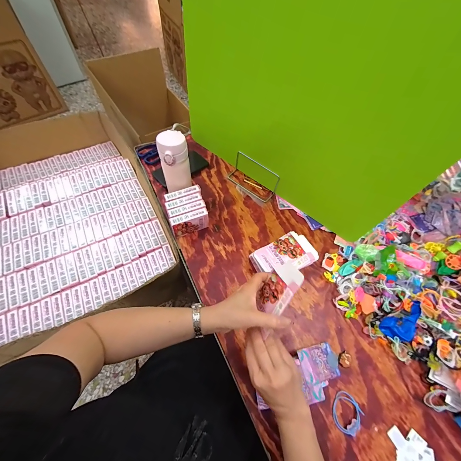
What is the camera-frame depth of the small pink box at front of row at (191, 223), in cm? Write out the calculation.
Edges: (171, 228), (208, 216)
Physical size parallel to the image plane ≈ 9.8 cm
Size in pixels = sqrt((208 - 171)^2 + (228 - 216)^2) = 39 px
Focal length ≈ 220 px
Depth = focal length * physical size / size in pixels = 220 * 9.8 / 39 = 55.3 cm
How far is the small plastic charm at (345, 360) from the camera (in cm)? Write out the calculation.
Edges: (344, 350), (344, 368)
Physical size parallel to the image plane ≈ 3.7 cm
Size in pixels = 368 - 350 = 18 px
Depth = focal length * physical size / size in pixels = 220 * 3.7 / 18 = 45.2 cm
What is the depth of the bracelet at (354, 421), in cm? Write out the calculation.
Edges: (347, 392), (347, 435)
Physical size parallel to the image plane ≈ 8.1 cm
Size in pixels = 435 - 392 = 43 px
Depth = focal length * physical size / size in pixels = 220 * 8.1 / 43 = 41.4 cm
